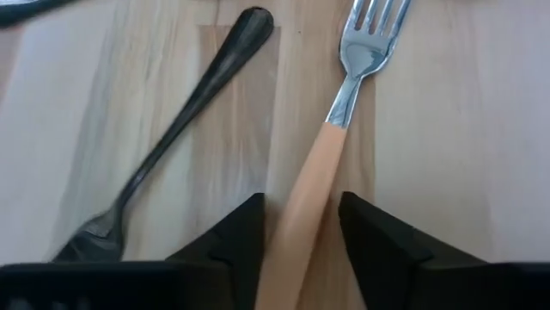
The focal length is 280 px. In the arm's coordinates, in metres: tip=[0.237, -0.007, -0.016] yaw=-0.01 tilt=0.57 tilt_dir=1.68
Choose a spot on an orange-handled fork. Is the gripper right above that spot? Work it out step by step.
Orange-handled fork: pixel (314, 172)
Spot straight below the gripper: (303, 206)
Offset right in the image ≈ 0.004 m
Offset up in the image ≈ 0.011 m
Image right, in the arm's axes = (cos(yaw), sin(yaw)) = (cos(-0.01), sin(-0.01)) = (1.000, -0.010)
Image up, in the arm's axes = (-sin(yaw), cos(yaw)) = (0.010, 1.000)
Move = offset right × image right + offset up × image up = 0.004 × (1.000, -0.010) + 0.011 × (0.010, 1.000) = (0.004, 0.011) m
New position = tip + move = (0.237, -0.007) + (0.004, 0.011) = (0.241, 0.004) m
Distance to move = √(0.004² + 0.011²) = 0.012 m
Lined up (within 0.02 m)? 0.012 < 0.02, so yes
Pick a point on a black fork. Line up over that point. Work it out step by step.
Black fork: pixel (180, 129)
Spot straight below the gripper: (303, 206)
Offset right in the image ≈ -0.047 m
Offset up in the image ≈ 0.030 m
Image right, in the arm's axes = (cos(yaw), sin(yaw)) = (cos(-0.01), sin(-0.01)) = (1.000, -0.010)
Image up, in the arm's axes = (-sin(yaw), cos(yaw)) = (0.010, 1.000)
Move = offset right × image right + offset up × image up = -0.047 × (1.000, -0.010) + 0.030 × (0.010, 1.000) = (-0.047, 0.030) m
New position = tip + move = (0.237, -0.007) + (-0.047, 0.030) = (0.190, 0.023) m
Distance to move = √((-0.047)² + 0.030²) = 0.056 m
Lined up before the move (within 0.02 m)? 0.056 ≥ 0.02, so no
